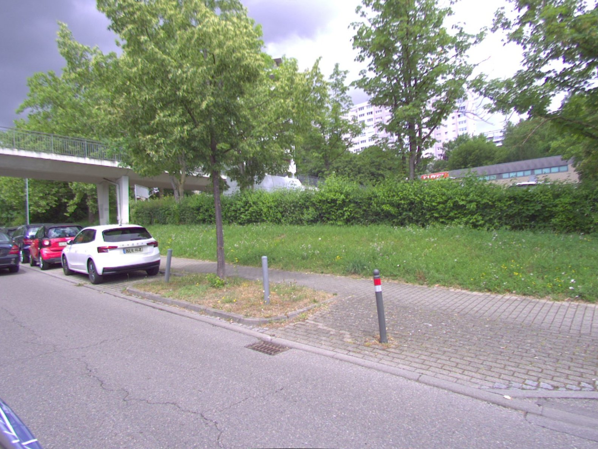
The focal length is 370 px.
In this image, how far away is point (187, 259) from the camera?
13.4 metres

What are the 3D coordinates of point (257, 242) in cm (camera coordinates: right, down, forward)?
(-142, 60, 1280)

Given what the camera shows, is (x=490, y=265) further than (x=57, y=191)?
No

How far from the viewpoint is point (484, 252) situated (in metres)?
8.13

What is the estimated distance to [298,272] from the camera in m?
9.53

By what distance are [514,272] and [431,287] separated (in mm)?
1541

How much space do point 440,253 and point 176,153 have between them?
6.09 m

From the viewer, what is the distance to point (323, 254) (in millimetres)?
10285

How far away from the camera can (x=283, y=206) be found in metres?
15.0

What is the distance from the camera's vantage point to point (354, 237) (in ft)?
36.9

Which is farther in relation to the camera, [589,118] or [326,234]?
[326,234]

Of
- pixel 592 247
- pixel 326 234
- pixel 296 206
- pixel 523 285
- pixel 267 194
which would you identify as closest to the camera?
pixel 523 285

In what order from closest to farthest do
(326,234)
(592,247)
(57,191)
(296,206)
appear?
(592,247)
(326,234)
(296,206)
(57,191)

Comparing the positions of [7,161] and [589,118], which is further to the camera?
[7,161]

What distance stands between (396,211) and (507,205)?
3.13 m

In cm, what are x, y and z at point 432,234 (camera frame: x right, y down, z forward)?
(372, 27, 1042)

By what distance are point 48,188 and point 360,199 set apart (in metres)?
36.9

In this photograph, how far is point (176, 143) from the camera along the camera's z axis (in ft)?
21.6

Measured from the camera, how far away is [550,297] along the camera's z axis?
20.2 ft

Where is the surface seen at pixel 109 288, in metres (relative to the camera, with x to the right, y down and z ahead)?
(-4.59, 1.49, 8.98)

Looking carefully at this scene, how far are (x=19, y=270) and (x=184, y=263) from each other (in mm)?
5226

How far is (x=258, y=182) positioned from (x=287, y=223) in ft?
18.8

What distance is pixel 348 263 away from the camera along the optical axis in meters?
9.27
